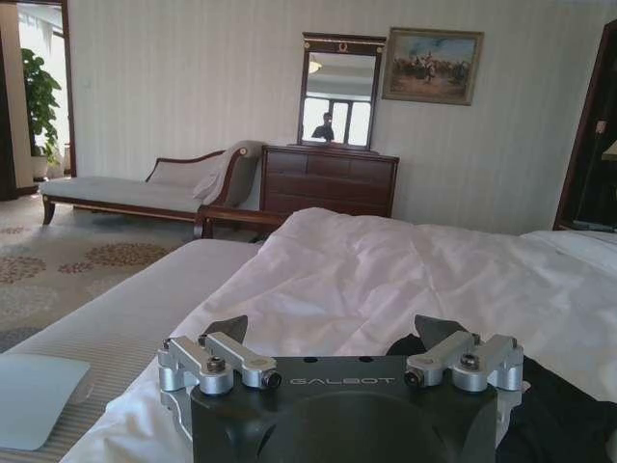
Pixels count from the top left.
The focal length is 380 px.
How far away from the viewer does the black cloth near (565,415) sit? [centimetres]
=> That's 49.3 centimetres.
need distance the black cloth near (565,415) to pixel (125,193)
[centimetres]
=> The distance is about 335.1 centimetres.
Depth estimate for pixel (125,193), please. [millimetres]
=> Somewhere near 3194 millimetres.
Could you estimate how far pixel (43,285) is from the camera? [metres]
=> 2.118 metres.
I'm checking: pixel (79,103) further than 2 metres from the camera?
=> yep
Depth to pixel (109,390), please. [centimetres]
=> Somewhere near 71.8 centimetres.
